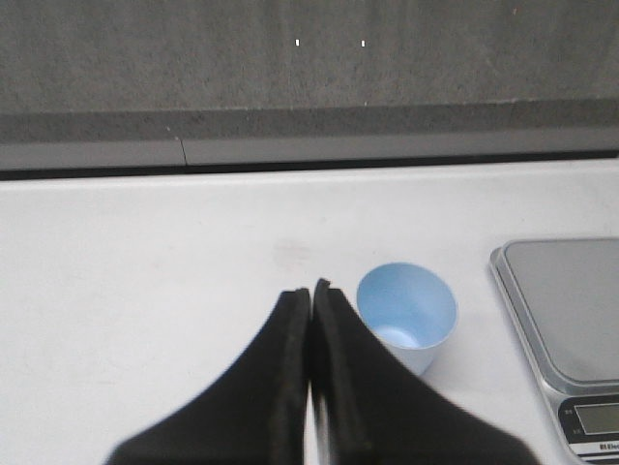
camera range to point x=73, y=126 = 51.0 cm
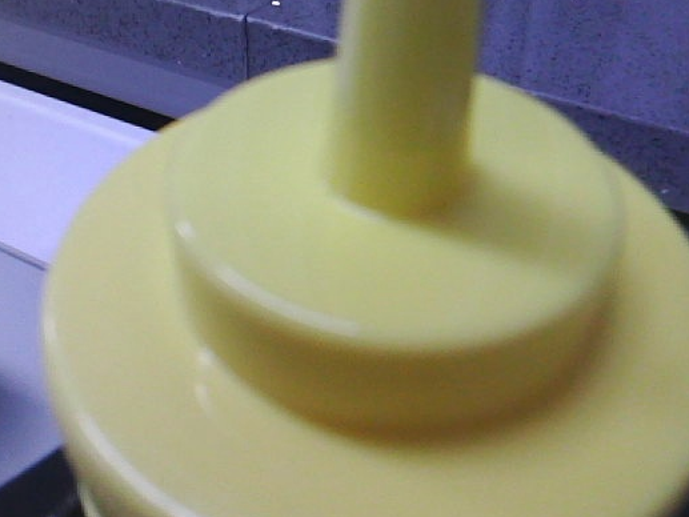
camera range to point x=227, y=148 = 6.7 cm
